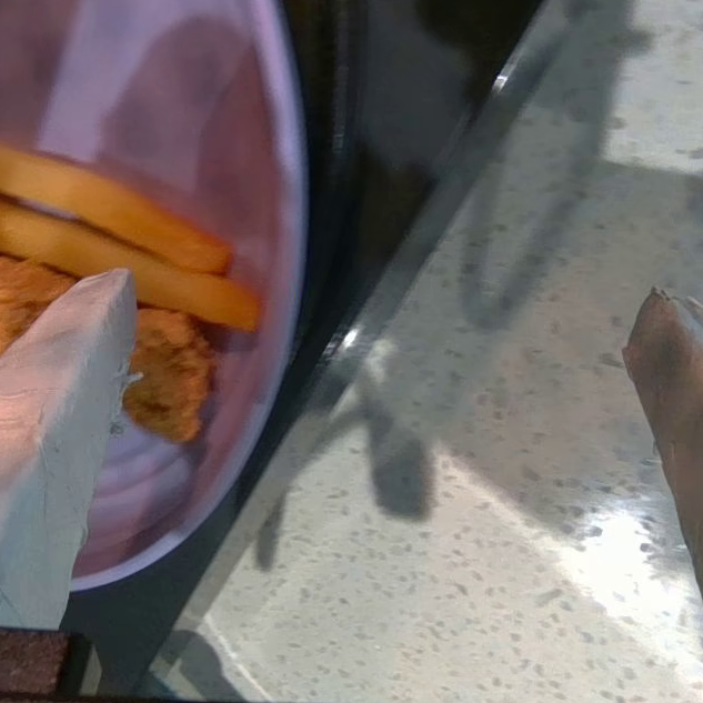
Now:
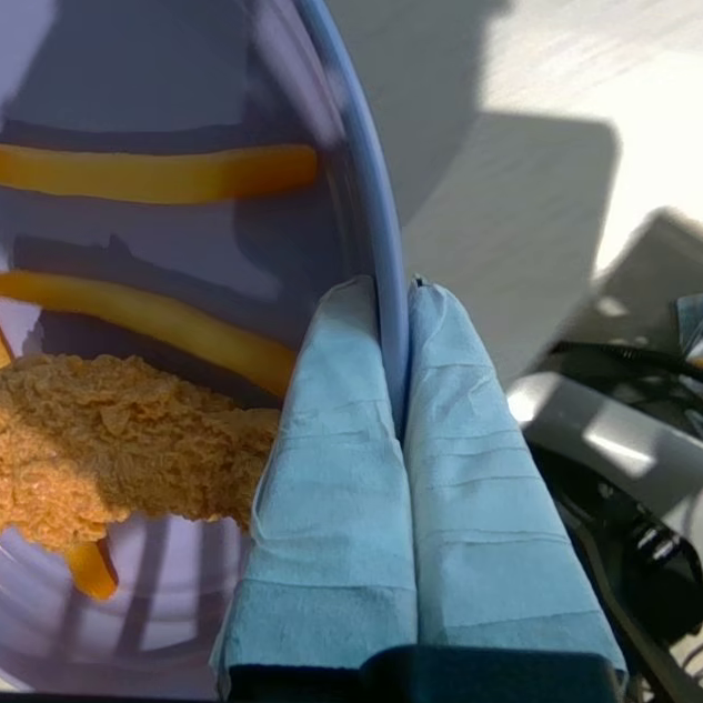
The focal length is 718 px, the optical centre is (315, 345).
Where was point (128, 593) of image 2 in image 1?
out of view
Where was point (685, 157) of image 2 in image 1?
out of view
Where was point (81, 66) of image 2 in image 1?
out of view
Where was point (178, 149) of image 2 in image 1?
out of view
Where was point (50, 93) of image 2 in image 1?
out of view
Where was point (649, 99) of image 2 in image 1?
out of view
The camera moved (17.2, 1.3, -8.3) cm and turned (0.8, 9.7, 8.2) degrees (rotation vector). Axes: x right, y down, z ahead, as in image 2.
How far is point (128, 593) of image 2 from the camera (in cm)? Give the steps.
Same point in image 1: out of view, so can't triangulate
Depth by eye ≈ 18.9 cm
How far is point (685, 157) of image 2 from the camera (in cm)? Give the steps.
Same point in image 1: out of view, so can't triangulate
Depth by eye ≈ 19.8 cm
